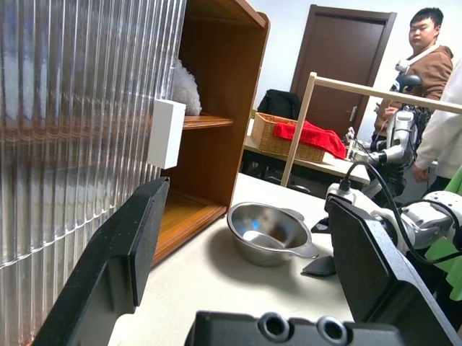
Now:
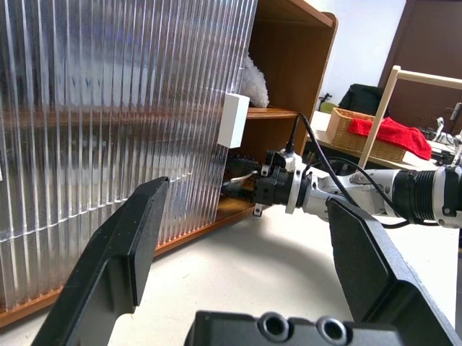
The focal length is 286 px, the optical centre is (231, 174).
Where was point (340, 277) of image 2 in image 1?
on the gripper
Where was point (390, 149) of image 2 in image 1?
[312, 151]
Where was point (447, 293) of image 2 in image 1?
hidden
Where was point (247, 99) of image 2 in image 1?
[183, 106]
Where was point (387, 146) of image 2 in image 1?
[308, 148]
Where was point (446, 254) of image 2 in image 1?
hidden
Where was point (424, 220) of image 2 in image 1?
hidden
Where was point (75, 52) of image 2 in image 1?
out of view
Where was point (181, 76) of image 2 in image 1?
[92, 75]
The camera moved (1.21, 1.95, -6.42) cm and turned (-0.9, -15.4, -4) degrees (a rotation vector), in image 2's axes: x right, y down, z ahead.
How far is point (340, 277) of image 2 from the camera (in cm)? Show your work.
In image 1: it moves with the camera, so can't triangulate
Estimated depth ≈ 9.7 cm
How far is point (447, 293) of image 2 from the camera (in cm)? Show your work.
In image 1: hidden, so can't triangulate
Estimated depth ≈ 38.2 cm
